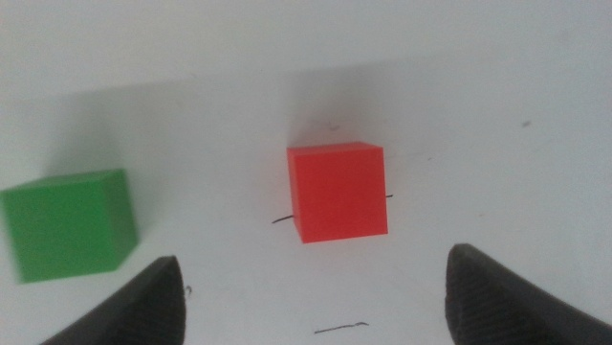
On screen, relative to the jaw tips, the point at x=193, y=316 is lower.
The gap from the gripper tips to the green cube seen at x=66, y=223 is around 15.9 cm.
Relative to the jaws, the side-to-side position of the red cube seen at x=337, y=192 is 1.0 cm to the right.
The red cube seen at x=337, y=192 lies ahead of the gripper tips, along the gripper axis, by 8.9 cm.
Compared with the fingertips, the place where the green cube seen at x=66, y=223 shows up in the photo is higher.
